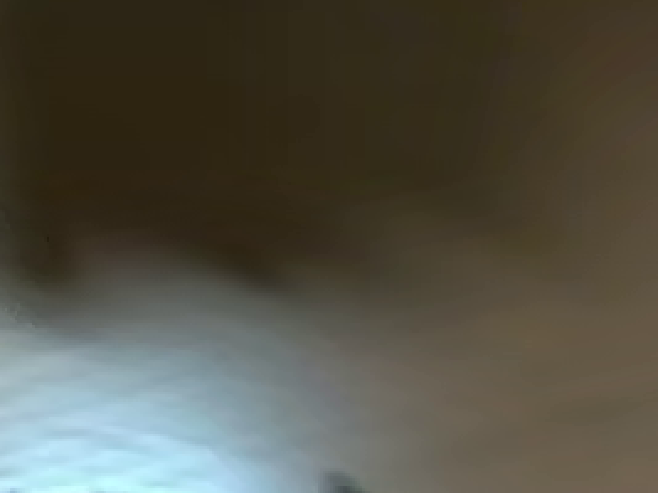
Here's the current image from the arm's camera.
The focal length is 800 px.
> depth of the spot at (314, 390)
From the viewpoint of this photo, the spot at (314, 390) is 5.5 inches away.
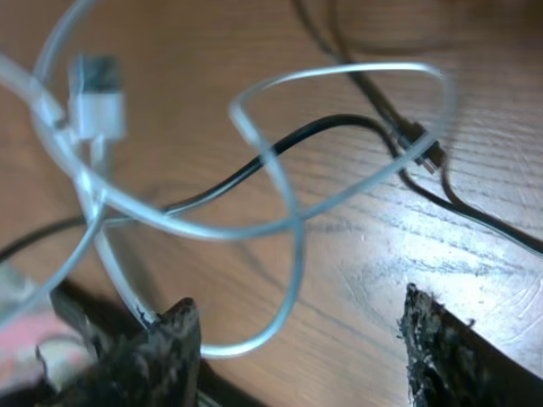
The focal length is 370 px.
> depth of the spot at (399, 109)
From the viewpoint of this photo, the spot at (399, 109) is 6.7 inches away.
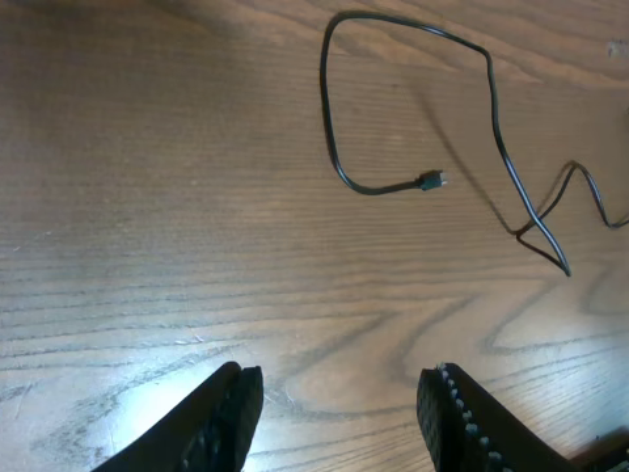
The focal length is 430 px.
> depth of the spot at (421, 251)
From the viewpoint of this photo, the spot at (421, 251) is 12.5 inches away.
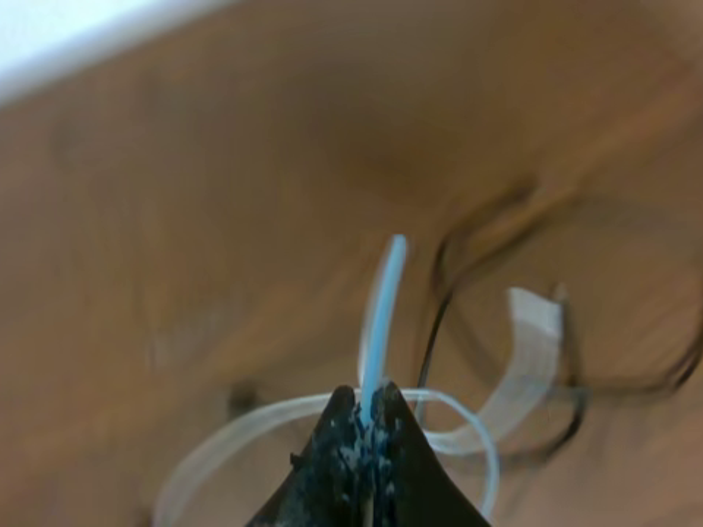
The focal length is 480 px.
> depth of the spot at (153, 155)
From the viewpoint of this photo, the spot at (153, 155) is 17.3 inches away.
